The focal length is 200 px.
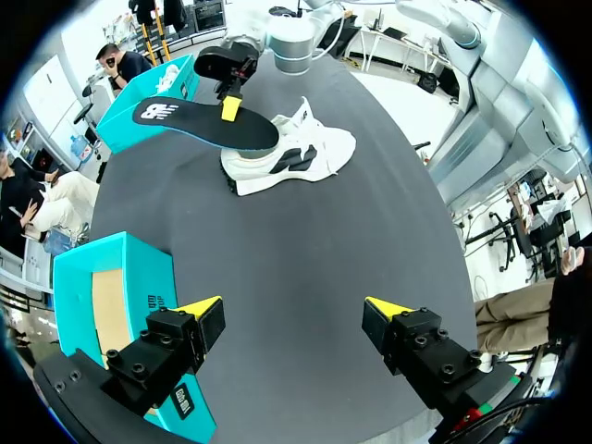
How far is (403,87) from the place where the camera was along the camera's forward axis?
82.48 inches

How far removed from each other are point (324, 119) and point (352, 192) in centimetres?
24.4

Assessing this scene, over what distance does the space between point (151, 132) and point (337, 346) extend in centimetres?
72.6

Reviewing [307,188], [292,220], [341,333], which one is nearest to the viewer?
[341,333]

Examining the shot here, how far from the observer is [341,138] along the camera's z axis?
0.379 m

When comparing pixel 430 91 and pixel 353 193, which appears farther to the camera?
pixel 430 91

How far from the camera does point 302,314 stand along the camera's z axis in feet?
1.002

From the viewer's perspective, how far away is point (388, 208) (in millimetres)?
387

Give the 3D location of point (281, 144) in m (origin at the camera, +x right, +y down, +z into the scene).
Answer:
(-0.022, -0.141, 0.316)

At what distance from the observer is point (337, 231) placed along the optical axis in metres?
0.362

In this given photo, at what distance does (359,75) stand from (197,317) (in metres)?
3.100

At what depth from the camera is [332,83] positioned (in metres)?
0.576

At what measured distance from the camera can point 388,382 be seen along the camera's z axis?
0.256 m

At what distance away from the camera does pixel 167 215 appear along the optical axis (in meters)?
0.353

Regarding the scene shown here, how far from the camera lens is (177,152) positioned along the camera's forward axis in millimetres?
417

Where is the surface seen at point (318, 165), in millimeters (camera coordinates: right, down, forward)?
(48, -121, 370)

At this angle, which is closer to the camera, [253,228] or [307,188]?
[253,228]

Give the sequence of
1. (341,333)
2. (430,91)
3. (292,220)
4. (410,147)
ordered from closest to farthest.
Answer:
(341,333) < (292,220) < (410,147) < (430,91)

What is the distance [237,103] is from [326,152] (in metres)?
0.195

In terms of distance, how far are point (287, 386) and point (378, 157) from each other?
53.7 centimetres

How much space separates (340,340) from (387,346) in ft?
0.842

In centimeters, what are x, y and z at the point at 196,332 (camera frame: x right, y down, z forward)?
(-4.1, 4.5, 6.6)

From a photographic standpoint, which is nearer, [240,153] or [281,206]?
[240,153]
